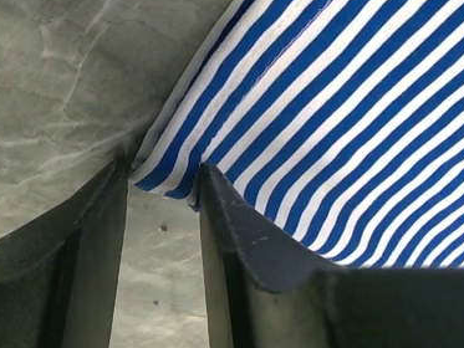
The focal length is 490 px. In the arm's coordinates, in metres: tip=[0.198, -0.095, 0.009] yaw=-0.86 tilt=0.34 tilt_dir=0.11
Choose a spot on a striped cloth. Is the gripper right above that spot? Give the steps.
Striped cloth: at (383, 91)
Where the gripper would land: (161, 170)
Gap right in the picture ≈ 0.069 m
Gap up in the picture ≈ 0.021 m
Picture right, in the arm's axes = (cos(yaw), sin(yaw)) = (cos(-0.86), sin(-0.86)) = (0.652, -0.758)
Picture up, in the arm's axes = (-sin(yaw), cos(yaw)) = (0.758, 0.652)
Move = gap right × picture right + gap up × picture up = 0.069 × (0.652, -0.758) + 0.021 × (0.758, 0.652) = (0.061, -0.039) m
New position = tip + move = (0.198, -0.095) + (0.061, -0.039) = (0.259, -0.134) m
Length of the move = √(0.061² + (-0.039)²) = 0.072 m
Lined up (within 0.02 m)? 0.072 ≥ 0.02, so no
